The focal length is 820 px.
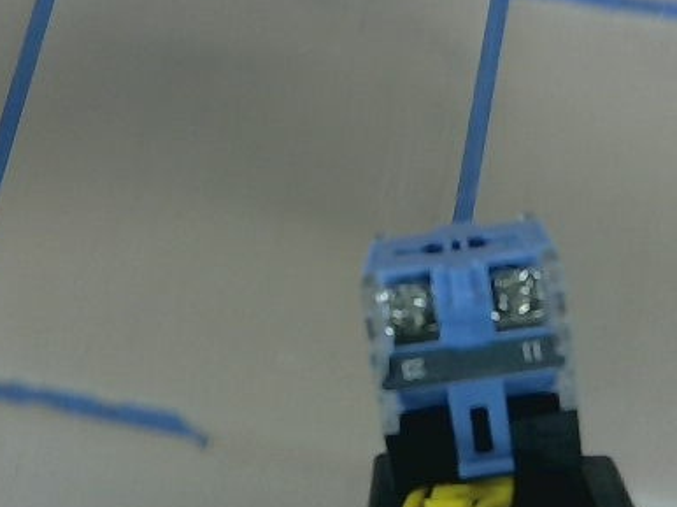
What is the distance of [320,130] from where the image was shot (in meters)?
0.385

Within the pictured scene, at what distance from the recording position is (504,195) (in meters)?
0.374

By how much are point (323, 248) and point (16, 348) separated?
0.480 ft

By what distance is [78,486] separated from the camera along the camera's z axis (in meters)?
0.390

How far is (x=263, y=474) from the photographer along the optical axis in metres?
0.381

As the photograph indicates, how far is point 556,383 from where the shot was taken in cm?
12.9

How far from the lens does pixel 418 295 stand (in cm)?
13.0

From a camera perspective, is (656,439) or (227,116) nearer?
(656,439)

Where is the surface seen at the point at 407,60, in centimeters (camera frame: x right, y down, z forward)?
(3.2, -9.1, 38.2)

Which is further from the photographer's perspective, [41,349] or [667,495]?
[41,349]

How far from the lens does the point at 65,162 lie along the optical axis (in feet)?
1.304

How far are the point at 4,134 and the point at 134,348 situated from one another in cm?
11.8

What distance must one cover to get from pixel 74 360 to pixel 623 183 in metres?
0.264

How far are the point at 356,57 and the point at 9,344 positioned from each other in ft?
0.677

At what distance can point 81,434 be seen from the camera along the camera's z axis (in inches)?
15.38

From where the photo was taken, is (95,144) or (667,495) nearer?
(667,495)

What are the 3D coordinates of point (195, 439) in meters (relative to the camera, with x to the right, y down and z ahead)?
(-0.063, 0.083, 0.385)

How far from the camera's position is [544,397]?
0.129 meters

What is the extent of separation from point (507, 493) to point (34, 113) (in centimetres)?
33.7

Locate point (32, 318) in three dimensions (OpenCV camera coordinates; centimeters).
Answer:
(-13.8, 2.9, 39.5)
